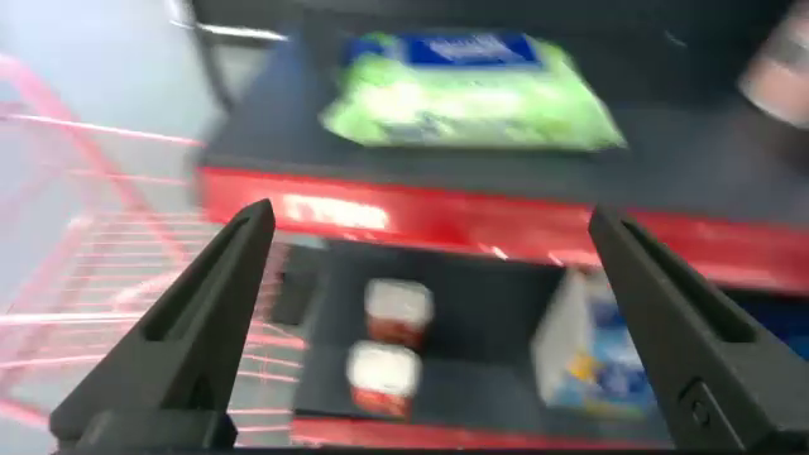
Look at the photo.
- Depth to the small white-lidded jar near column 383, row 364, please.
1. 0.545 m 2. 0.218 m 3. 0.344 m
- 1. 0.545 m
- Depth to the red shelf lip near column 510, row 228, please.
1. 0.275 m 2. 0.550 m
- 1. 0.275 m
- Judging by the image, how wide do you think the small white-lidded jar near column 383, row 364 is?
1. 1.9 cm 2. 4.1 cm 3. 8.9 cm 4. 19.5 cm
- 3. 8.9 cm
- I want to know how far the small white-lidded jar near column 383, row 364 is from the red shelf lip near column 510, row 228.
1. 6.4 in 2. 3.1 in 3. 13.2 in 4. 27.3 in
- 3. 13.2 in
